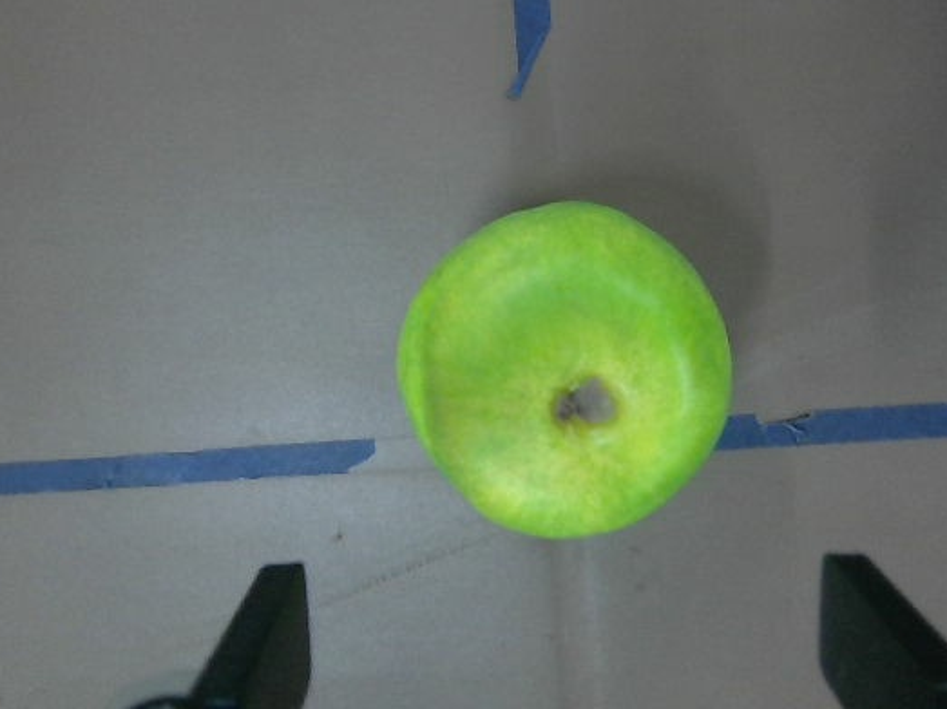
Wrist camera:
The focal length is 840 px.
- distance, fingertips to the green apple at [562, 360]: 4.6 centimeters
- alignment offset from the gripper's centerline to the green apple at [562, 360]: 0.2 centimeters to the right, 3.7 centimeters up
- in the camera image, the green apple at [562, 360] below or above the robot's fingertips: above
